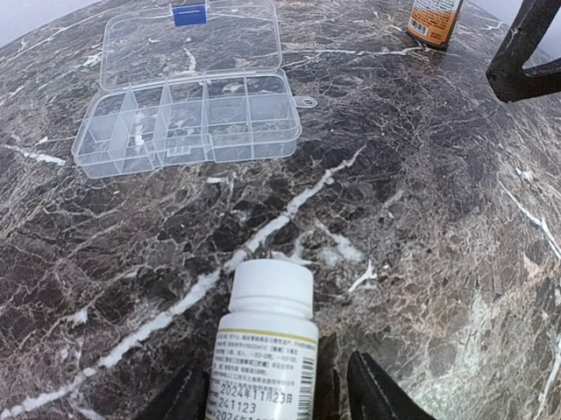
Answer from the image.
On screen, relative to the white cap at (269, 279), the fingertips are lower.
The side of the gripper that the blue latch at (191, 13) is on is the left.
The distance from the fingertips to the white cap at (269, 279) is 3.4 cm.
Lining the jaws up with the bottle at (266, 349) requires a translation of 0.4 cm to the left and 2.1 cm up.
